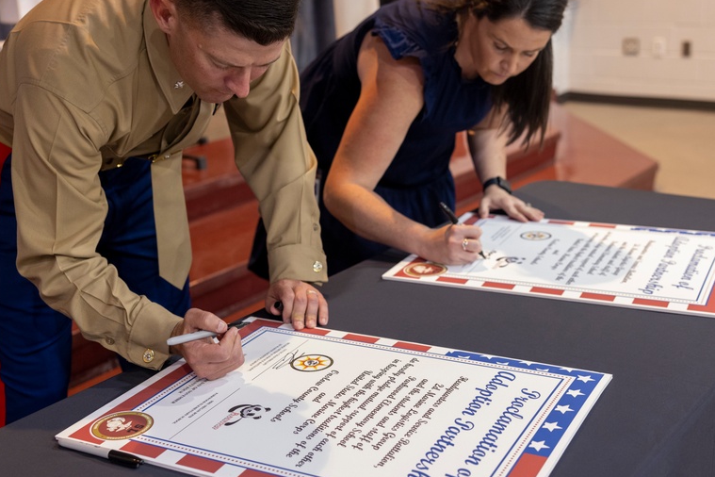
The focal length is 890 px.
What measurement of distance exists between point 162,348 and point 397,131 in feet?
2.16

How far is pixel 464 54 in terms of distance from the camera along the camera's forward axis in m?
1.69

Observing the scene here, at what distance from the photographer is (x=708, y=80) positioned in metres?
6.40

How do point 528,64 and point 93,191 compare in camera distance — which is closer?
point 93,191

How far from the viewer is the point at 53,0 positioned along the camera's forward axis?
47.4 inches

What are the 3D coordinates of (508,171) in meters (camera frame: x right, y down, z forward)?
(0.74, -0.33, 4.40)

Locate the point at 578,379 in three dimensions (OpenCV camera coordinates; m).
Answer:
(0.27, 0.17, 1.07)

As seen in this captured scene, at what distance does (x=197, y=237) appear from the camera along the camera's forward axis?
3257 mm

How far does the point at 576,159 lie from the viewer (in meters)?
4.70

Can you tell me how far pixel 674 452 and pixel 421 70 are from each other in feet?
2.96

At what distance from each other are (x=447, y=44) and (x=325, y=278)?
1.77 ft

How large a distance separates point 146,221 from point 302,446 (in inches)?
26.4

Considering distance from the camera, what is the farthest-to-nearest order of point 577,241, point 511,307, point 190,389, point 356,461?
point 577,241 → point 511,307 → point 190,389 → point 356,461

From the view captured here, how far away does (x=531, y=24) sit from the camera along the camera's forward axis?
5.08 ft

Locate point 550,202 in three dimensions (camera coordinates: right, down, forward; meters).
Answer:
(0.41, -0.08, 1.89)

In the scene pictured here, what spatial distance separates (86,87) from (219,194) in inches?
94.4

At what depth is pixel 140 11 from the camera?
119 cm

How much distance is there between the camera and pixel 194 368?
111 cm

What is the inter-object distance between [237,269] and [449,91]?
1.43m

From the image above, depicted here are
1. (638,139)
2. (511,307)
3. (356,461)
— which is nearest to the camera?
(356,461)

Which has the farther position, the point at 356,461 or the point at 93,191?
the point at 93,191

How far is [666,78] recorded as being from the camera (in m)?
6.58

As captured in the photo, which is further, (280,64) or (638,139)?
(638,139)
